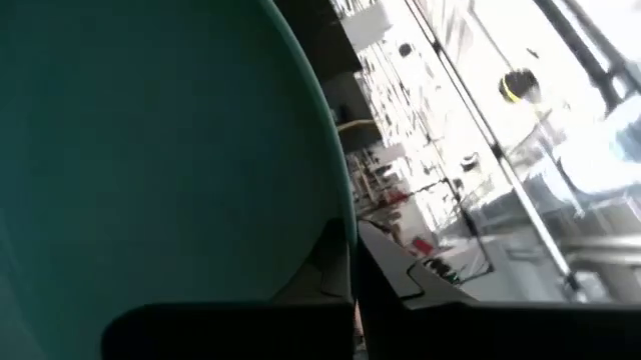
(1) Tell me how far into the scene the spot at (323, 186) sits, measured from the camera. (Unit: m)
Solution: roughly 0.117 metres
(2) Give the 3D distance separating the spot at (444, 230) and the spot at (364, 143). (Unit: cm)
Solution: roughly 179.9 centimetres
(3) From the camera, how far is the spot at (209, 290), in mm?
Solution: roughly 139 millimetres
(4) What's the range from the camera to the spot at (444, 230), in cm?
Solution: roughly 385.2 centimetres
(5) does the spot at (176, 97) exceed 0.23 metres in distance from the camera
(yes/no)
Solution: no
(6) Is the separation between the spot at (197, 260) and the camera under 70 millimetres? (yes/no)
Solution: no
